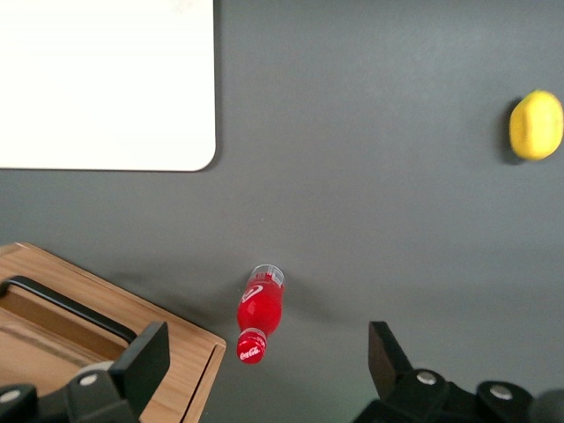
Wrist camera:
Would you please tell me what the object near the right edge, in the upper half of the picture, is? It is a yellow, rounded object that looks like a lemon.
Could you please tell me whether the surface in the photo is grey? Yes, it is grey.
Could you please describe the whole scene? A grey surface is seen from above, with a small red bottle near the middle and a yellow, lemon-like object at the right. A white panel with a rounded corner fills the upper left, and a wooden box-like object with a black handle sits at the lower left. Black gripper parts reach in along the bottom edge.
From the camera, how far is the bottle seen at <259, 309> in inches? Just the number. 15.0
